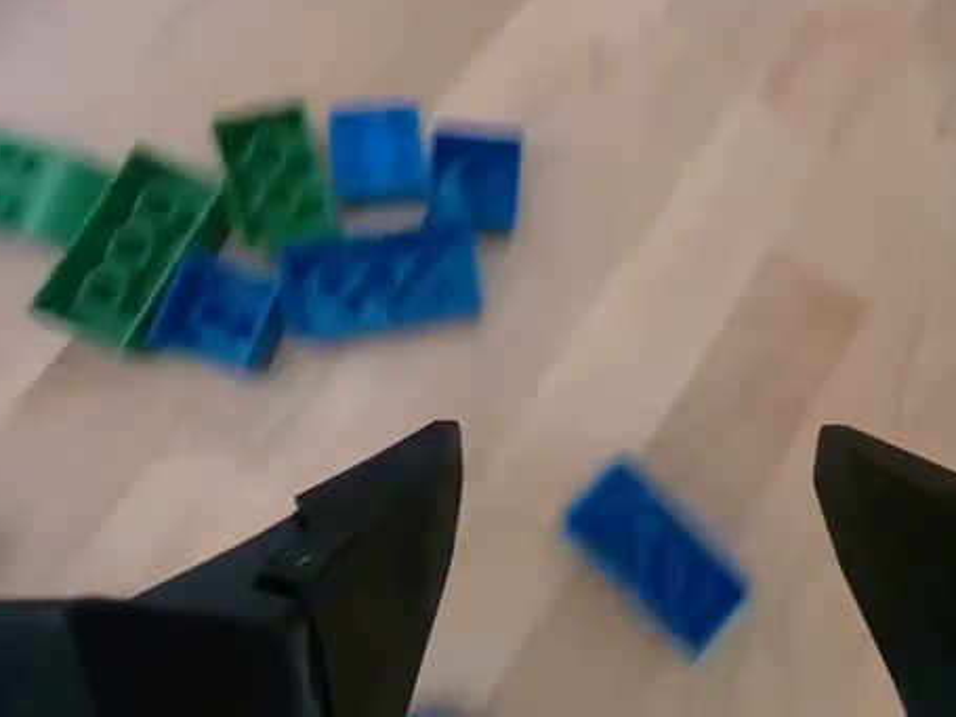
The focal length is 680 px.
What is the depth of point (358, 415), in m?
0.240
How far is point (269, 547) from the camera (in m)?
0.066
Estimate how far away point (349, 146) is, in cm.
23.6
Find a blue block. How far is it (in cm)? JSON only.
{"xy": [629, 528], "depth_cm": 23.2}
